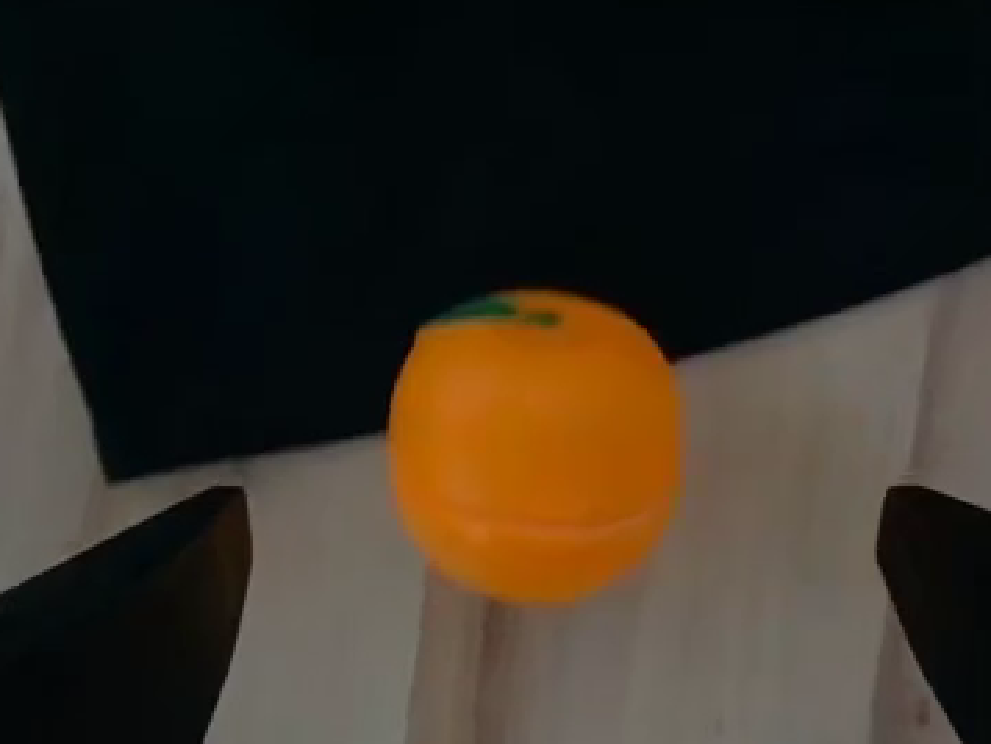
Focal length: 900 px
What vertical offset, in the gripper frame, lies between the orange ball @ 537,403 and the gripper's approach axis, in millimeters? Digits only. Count up as positive. -> 3
Lateral offset, tool tip to the orange ball @ 537,403, in millimeters? Digits only. Use signs: + is right. -> -3
Would the orange ball @ 537,403 remain out ahead of the end effector after it moves 20 mm forward? Return a boolean. -> True
